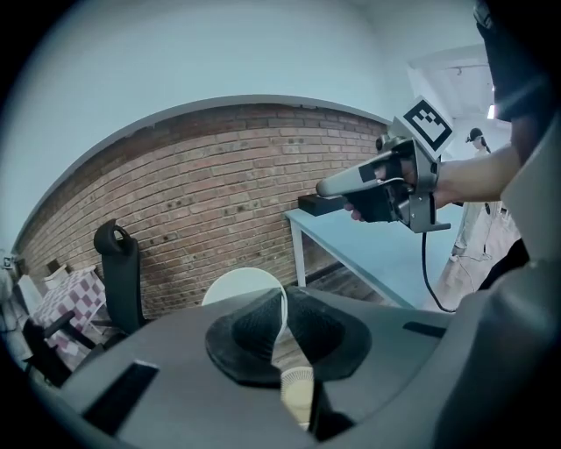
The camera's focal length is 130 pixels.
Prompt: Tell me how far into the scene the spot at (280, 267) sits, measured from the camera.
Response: 104.3 cm

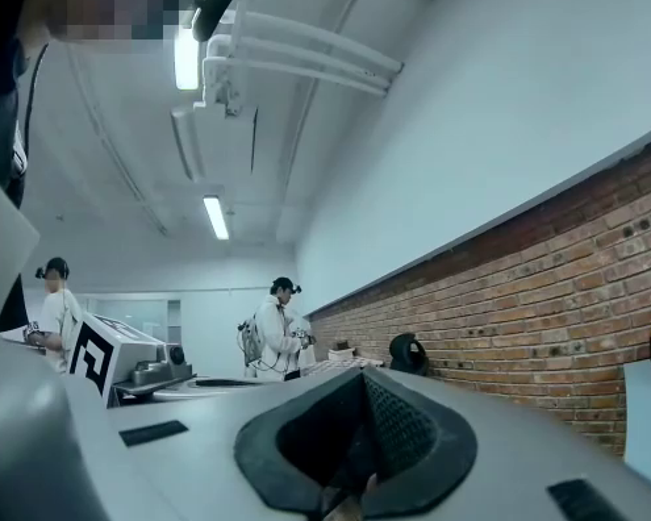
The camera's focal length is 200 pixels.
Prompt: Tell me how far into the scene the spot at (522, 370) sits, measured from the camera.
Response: 53.4 cm

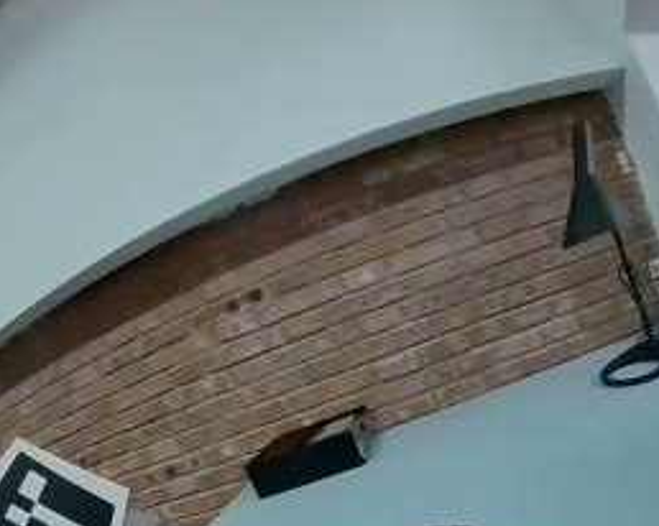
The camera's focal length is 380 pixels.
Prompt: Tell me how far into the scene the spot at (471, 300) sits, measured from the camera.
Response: 91.7 cm

